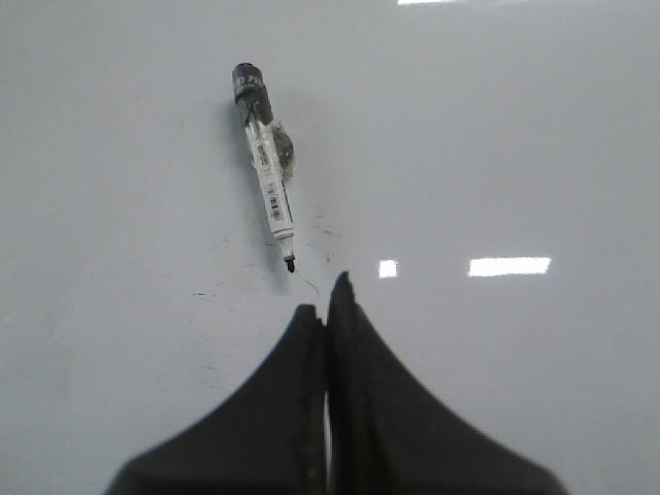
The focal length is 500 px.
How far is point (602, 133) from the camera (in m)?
0.34
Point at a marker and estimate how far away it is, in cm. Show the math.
Position in the image: (271, 146)
Edge pixels: (247, 62), (293, 230)
Apparent size = √((293 − 247)² + (230 − 62)²) = 174 px
Physical size ≈ 11.4 cm
Depth = focal length × physical size / apparent size = 500 × 11.4 / 174 = 32.8 cm
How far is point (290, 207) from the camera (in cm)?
34.3
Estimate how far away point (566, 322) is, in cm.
32.5
